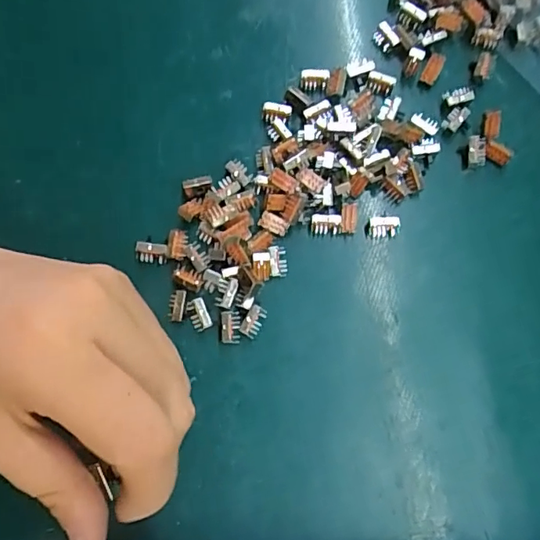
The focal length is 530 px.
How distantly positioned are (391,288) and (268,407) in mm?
75

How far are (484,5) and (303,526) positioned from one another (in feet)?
0.812

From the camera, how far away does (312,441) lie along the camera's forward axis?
221 millimetres

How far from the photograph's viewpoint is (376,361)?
0.230 metres

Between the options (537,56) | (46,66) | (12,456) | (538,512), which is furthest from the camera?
(46,66)

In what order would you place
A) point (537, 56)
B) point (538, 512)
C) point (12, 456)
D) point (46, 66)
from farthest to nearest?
point (46, 66) → point (537, 56) → point (538, 512) → point (12, 456)

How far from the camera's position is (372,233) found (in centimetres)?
23.9

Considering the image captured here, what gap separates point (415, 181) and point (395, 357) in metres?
0.078

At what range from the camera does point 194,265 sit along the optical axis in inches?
9.05

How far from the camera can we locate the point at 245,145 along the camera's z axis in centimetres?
24.8

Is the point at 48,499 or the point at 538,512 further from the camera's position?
the point at 538,512

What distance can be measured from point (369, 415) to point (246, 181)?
0.374 feet

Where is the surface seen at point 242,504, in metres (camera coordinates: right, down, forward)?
(-0.011, 0.095, 0.216)

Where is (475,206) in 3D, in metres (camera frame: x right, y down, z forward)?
(0.095, -0.029, 0.245)

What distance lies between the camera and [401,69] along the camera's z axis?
0.259 metres

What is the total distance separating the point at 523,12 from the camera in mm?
252

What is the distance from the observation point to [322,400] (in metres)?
0.226

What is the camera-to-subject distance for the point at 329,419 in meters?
0.223

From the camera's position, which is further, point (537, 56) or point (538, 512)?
point (537, 56)

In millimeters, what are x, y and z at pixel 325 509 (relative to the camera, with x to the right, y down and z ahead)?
(23, 97, 216)

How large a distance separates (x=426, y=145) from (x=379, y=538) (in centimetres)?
16.9

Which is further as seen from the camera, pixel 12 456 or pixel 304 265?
pixel 304 265

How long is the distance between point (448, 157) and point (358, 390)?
0.378 feet
